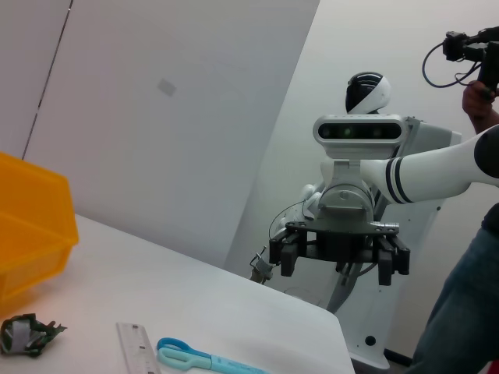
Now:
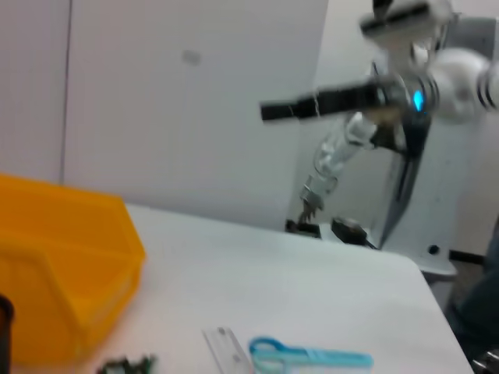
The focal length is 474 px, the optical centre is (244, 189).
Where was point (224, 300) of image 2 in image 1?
[145, 305]
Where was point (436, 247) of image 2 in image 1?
[373, 338]
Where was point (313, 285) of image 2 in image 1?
[235, 313]
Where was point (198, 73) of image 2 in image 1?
[170, 107]
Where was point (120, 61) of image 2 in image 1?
[100, 81]
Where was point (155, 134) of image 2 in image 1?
[118, 154]
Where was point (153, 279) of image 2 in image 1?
[81, 274]
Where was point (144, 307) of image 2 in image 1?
[65, 293]
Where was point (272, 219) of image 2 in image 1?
[214, 259]
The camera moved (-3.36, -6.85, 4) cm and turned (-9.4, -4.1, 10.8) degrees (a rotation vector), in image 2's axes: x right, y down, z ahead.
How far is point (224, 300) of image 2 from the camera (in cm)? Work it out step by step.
Match in image 1: (145, 305)
Lens distortion: small
Without the rotation = (145, 305) rotated by (9.4, 4.1, -10.8) degrees = (197, 237)
Disparity in y = 237 - 300 = -63 px
Pixels from centre = 237 - 189 = 48 px
Depth = (focal length × move down - pixels from centre × move ahead) / disparity = (474 × (-6.85) - 48 × 4) / (-63) = (-3246.9 - 192) / (-63) = -3438.9 / (-63) = 54.6 cm
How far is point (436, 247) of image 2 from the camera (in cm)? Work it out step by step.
Match in image 1: (373, 338)
Lens distortion: small
Without the rotation = (373, 338) rotated by (9.4, 4.1, -10.8) degrees = (424, 230)
Disparity in y = 230 - 247 = -17 px
Pixels from centre = 230 - 189 = 41 px
Depth = (focal length × move down - pixels from centre × move ahead) / disparity = (474 × (-6.85) - 41 × 4) / (-17) = (-3246.9 - 164) / (-17) = -3410.9 / (-17) = 200.6 cm
